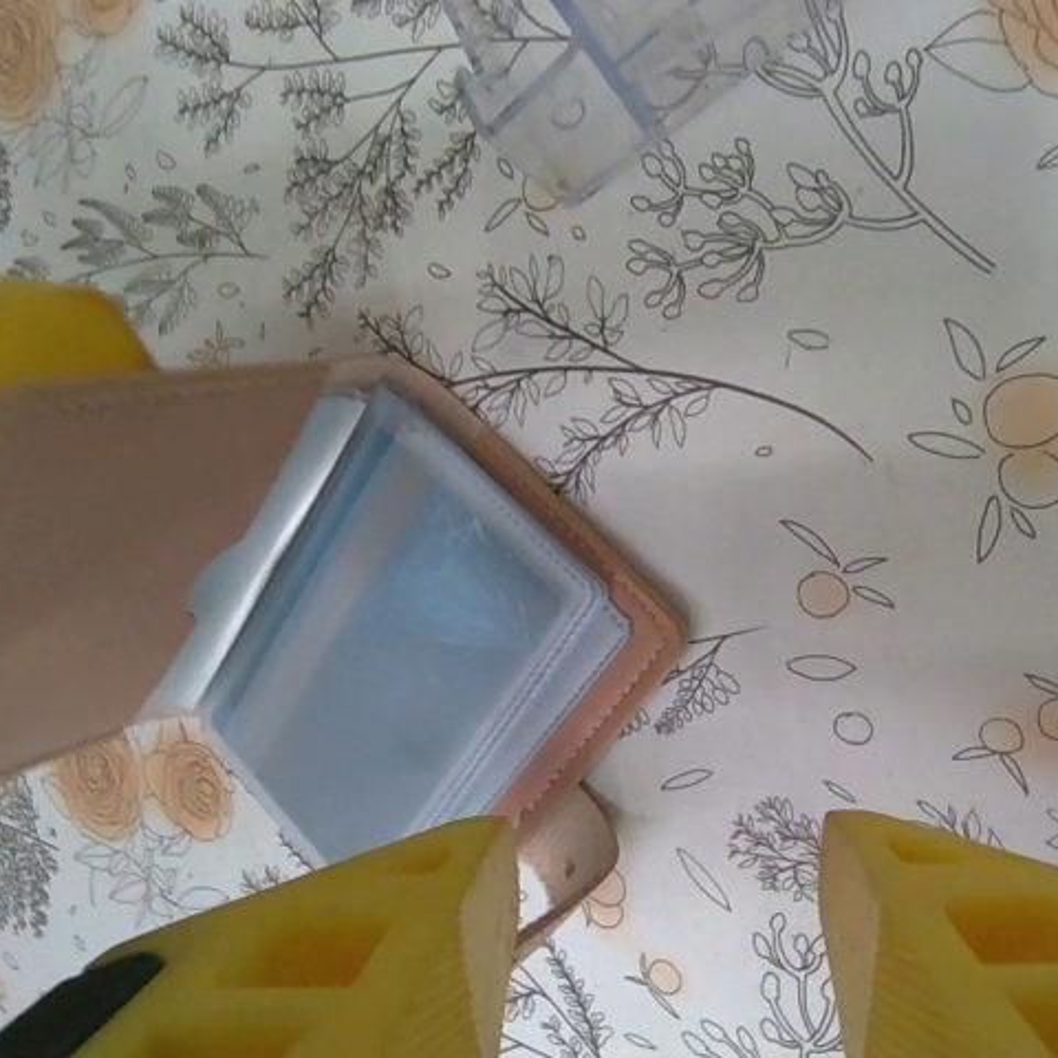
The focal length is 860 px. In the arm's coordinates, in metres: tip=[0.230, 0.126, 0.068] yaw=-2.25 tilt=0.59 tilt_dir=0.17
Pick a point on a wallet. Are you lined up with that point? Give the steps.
Wallet: pixel (296, 556)
Spot straight below the gripper: (818, 720)
Gap right in the image ≈ -0.107 m
Gap up in the image ≈ 0.026 m
Image right, in the arm's axes = (cos(yaw), sin(yaw)) = (cos(-2.25), sin(-2.25)) = (-0.628, -0.778)
Image up, in the arm's axes = (-sin(yaw), cos(yaw)) = (0.778, -0.628)
Move = gap right × image right + gap up × image up = -0.107 × (-0.628, -0.778) + 0.026 × (0.778, -0.628) = (0.087, 0.067) m
Goal = tip + move = (0.230, 0.126) + (0.087, 0.067) = (0.317, 0.193) m
Length of the move = √(0.087² + 0.067²) = 0.110 m
Lined up (within 0.02 m)? 0.110 ≥ 0.02, so no
